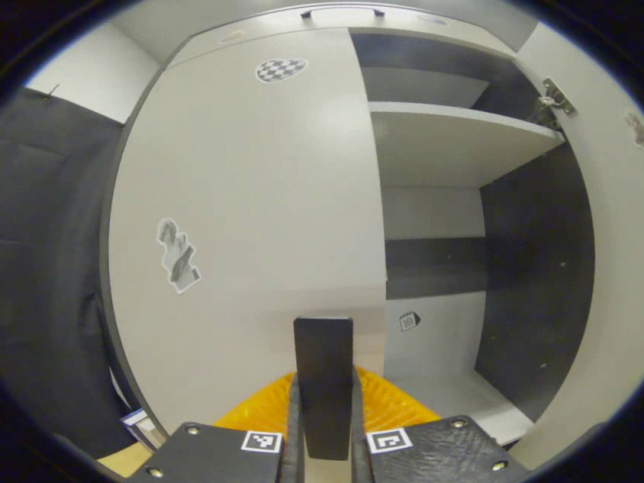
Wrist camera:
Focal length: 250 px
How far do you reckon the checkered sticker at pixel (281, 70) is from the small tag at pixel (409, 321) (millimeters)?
492 mm

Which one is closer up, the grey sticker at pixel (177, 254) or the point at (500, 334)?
the grey sticker at pixel (177, 254)

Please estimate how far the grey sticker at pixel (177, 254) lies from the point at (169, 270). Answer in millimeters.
17 mm

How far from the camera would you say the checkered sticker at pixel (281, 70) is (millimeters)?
177 mm

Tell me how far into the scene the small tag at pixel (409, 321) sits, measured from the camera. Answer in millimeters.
432 mm

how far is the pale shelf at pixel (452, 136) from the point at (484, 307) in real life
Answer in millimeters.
404 mm

